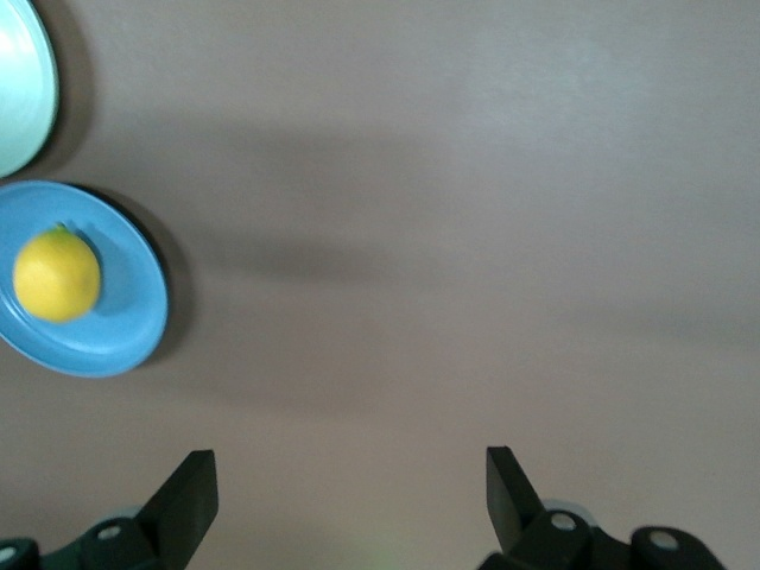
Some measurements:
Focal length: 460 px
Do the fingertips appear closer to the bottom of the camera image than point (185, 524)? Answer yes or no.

no

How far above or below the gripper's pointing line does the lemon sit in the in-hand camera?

up 0.047 m

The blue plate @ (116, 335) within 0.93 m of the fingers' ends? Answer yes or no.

yes

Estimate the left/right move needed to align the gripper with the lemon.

left 0.267 m

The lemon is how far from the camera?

0.391 m

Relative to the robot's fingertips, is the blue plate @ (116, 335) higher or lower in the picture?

higher

